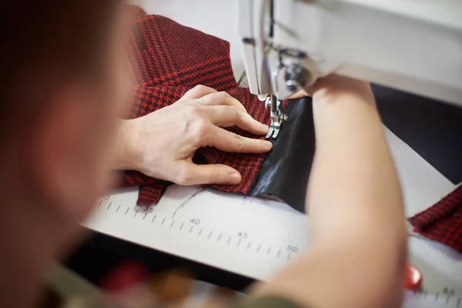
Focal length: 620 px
(1) the sewing machine presser foot broader than 3 cm
Solution: no
(2) Please report the distance between the lens and the knitted red textile seen at (172, 78). Report lengths in cm.
Solution: That's 68.5 cm.
(3) In this picture, how far from the camera is the sewing machine presser foot? Report lengths in cm.
Solution: 63.1 cm or so.
(4) How long does the sewing machine presser foot measure from end to end? Report lengths in cm.
Solution: around 4.3 cm
